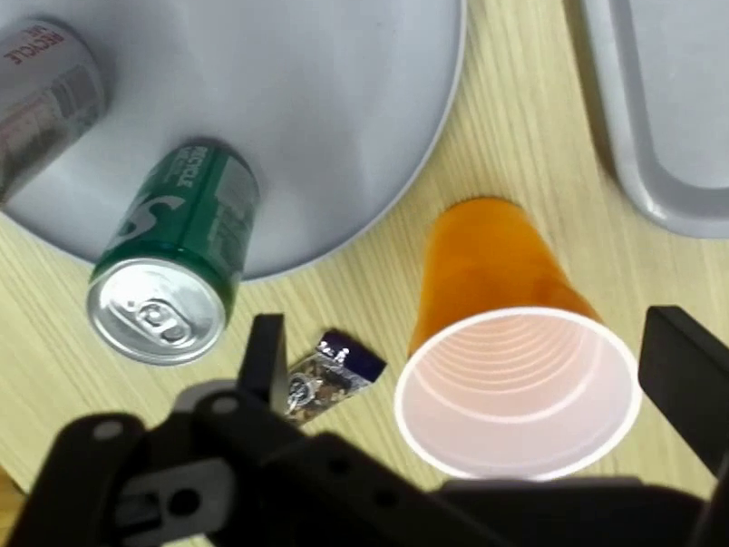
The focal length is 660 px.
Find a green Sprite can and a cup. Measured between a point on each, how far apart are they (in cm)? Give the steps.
Green Sprite can: at (198, 215), depth ≈ 27.0 cm
Cup: at (493, 250), depth ≈ 28.9 cm
Gap across the image ≈ 12.6 cm
Depth gap = 28.9 - 27.0 = 1.9 cm
Straight-line distance = √(gap across the image² + depth gap²) = √(12.6² + 1.9²) = 12.7 cm
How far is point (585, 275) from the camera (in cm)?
36.0
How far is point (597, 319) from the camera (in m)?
0.236
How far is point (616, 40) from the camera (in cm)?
27.8
